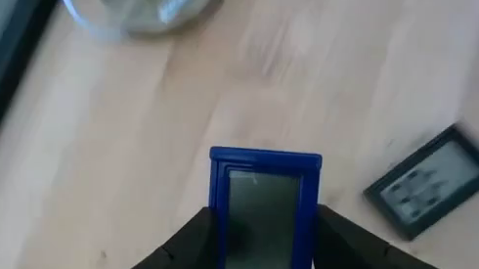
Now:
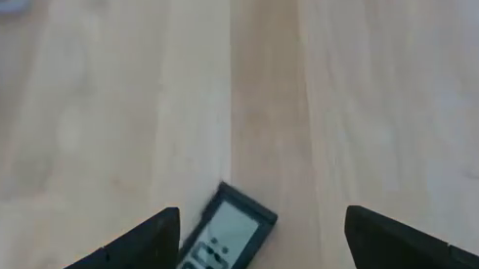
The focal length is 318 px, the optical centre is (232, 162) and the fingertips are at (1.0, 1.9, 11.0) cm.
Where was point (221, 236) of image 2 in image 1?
[439, 170]
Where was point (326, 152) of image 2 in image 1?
out of view
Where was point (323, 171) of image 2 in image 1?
out of view
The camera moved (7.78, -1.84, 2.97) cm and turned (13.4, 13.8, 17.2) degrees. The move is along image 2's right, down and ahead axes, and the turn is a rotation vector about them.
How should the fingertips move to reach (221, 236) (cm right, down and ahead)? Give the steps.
In image 1: (439, 170)
Lens distortion: small
With the camera's turn undone = (439, 170) rotated by (-13.4, -13.8, -17.2) degrees = (350, 195)
Disparity in x = 350 - 221 = 129 px
Pixels from centre = 350 - 232 = 118 px
Depth = (focal length * move right - pixels from centre * move ahead) / disparity = (318 * 7.78 - 118 * 2.97) / 129 = (2474.04 - 350.46) / 129 = 2123.58 / 129 = 16.5 cm
Right of the camera = (x - centre x) * depth / focal length = (221 - 232) * 16.5 / 318 = -0.6 cm
Down from the camera = (y - centre y) * depth / focal length = (236 - 162) * 16.5 / 318 = 3.8 cm
From the fingertips = (right, down, depth) - fingertips = (-0.6, 3.8, 16.5) - (1.0, 1.9, 11.0) = (-1.6, 1.9, 5.5) cm
Between the fingers? no
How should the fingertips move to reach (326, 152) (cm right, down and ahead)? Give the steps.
In image 1: out of view, so can't triangulate
Estimated depth ≈ 18.5 cm
Right of the camera = (x - centre x) * depth / focal length = (326 - 232) * 18.5 / 318 = 5.5 cm
Down from the camera = (y - centre y) * depth / focal length = (152 - 162) * 18.5 / 318 = -0.6 cm
From the fingertips = (right, down, depth) - fingertips = (5.5, -0.6, 18.5) - (1.0, 1.9, 11.0) = (4.5, -2.5, 7.5) cm
Between the fingers? no
